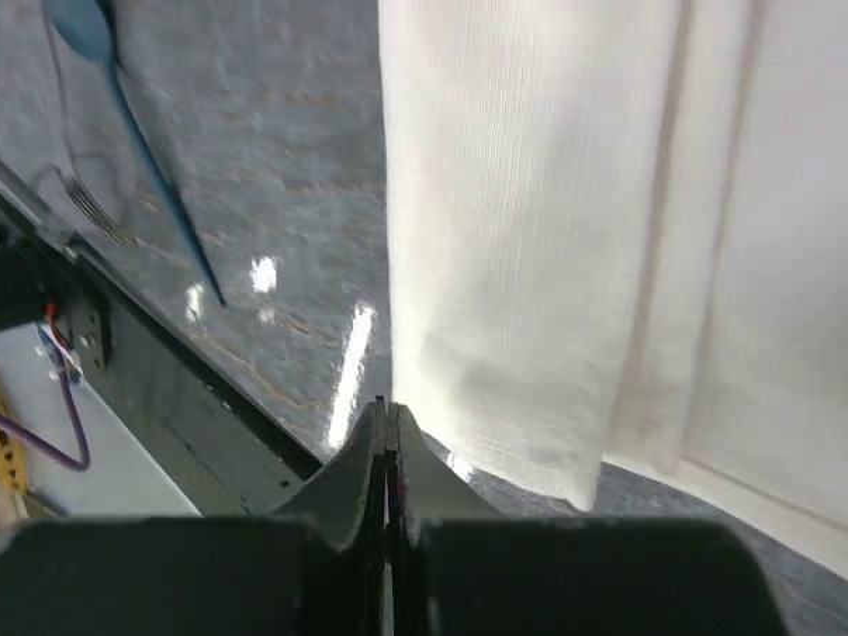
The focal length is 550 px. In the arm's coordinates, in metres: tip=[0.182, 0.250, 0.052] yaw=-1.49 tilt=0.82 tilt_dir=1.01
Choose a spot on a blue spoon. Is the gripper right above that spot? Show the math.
Blue spoon: at (86, 42)
Where the gripper would land: (470, 365)
Offset right in the image ≈ -0.226 m
Offset up in the image ≈ 0.106 m
Image right, in the arm's axes = (cos(yaw), sin(yaw)) = (cos(-1.49), sin(-1.49)) = (0.081, -0.997)
Image up, in the arm's axes = (-sin(yaw), cos(yaw)) = (0.997, 0.081)
Move = offset right · image right + offset up · image up = -0.226 · (0.081, -0.997) + 0.106 · (0.997, 0.081) = (0.087, 0.234) m
Target = tip + move = (0.182, 0.250) + (0.087, 0.234) = (0.269, 0.484) m
Distance to move = √(0.087² + 0.234²) = 0.250 m
Lined up (within 0.02 m)? 0.250 ≥ 0.02, so no
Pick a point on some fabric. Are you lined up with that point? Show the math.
Fabric: at (618, 196)
Where the gripper would land: (470, 365)
Offset right in the image ≈ 0.037 m
Offset up in the image ≈ 0.056 m
Image right, in the arm's axes = (cos(yaw), sin(yaw)) = (cos(-1.49), sin(-1.49)) = (0.081, -0.997)
Image up, in the arm's axes = (-sin(yaw), cos(yaw)) = (0.997, 0.081)
Move = offset right · image right + offset up · image up = 0.037 · (0.081, -0.997) + 0.056 · (0.997, 0.081) = (0.059, -0.032) m
Target = tip + move = (0.182, 0.250) + (0.059, -0.032) = (0.241, 0.218) m
Distance to move = √(0.059² + (-0.032)²) = 0.067 m
Lined up (within 0.02 m)? 0.067 ≥ 0.02, so no
